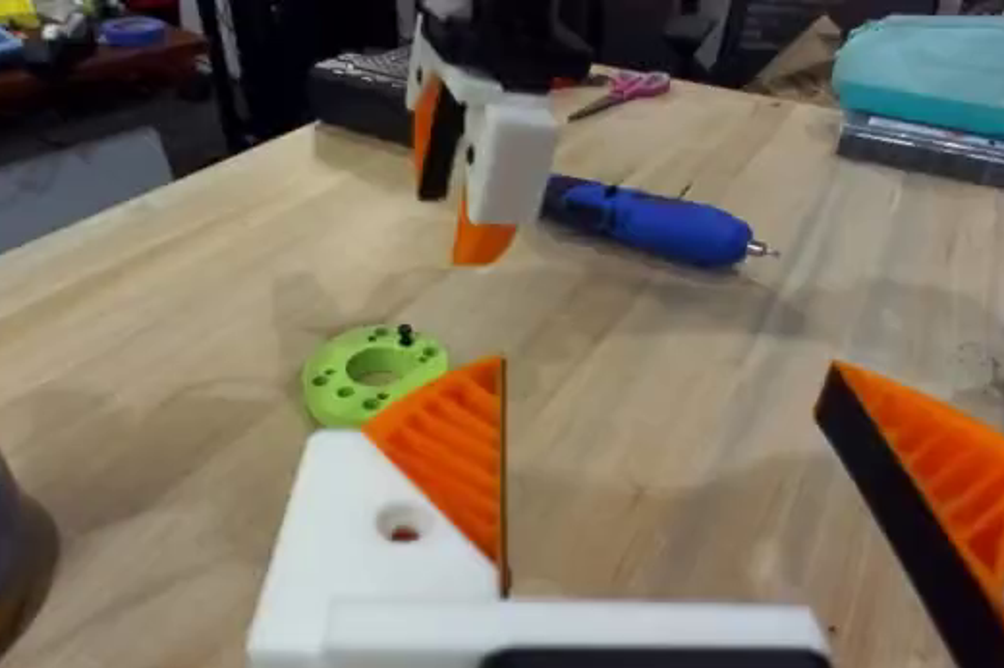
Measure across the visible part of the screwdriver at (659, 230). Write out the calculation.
Physical size ≈ 4.5 cm
Endpoints: (654, 254), (667, 198)
Size in pixels = √((667 - 654)² + (254 - 198)²) = 57 px
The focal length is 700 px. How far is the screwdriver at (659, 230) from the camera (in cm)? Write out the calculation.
Depth = focal length × physical size / size in pixels = 700 × 4.5 / 57 = 55.3 cm
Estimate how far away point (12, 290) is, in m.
0.516
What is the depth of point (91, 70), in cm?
132.5
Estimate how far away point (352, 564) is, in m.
0.123
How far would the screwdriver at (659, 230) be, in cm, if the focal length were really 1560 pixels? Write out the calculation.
Depth = focal length × physical size / size in pixels = 1560 × 4.5 / 57 = 123.2 cm
